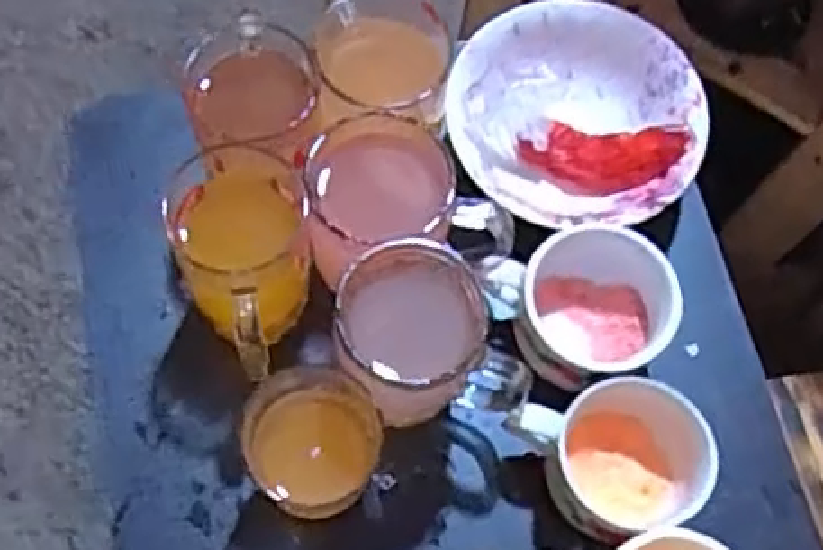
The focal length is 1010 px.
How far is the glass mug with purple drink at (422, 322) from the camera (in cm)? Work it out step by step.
Endpoints: (408, 238), (408, 428)
Actual span ≈ 10.3 cm
Apparent span = 428 - 238 = 190 px
Depth = focal length · actual span / apparent span = 1010 · 10.3 / 190 = 54.8 cm
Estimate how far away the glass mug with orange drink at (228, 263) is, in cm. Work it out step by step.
Endpoints: (222, 147), (260, 380)
Actual span ≈ 12.9 cm
Apparent span = √((260 - 222)² + (380 - 147)²) = 236 px
Depth = focal length · actual span / apparent span = 1010 · 12.9 / 236 = 55.2 cm
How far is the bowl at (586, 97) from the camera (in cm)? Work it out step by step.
Endpoints: (444, 110), (709, 110)
Actual span ≈ 16.5 cm
Apparent span = 709 - 444 = 265 px
Depth = focal length · actual span / apparent span = 1010 · 16.5 / 265 = 62.9 cm
